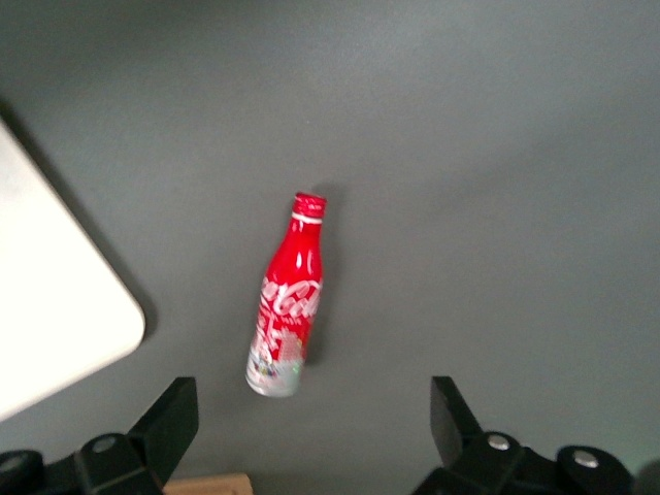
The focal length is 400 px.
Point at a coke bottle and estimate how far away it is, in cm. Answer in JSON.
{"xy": [292, 283], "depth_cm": 33.2}
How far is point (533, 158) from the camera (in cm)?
37.6
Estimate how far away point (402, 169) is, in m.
0.369
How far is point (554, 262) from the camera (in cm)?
40.5
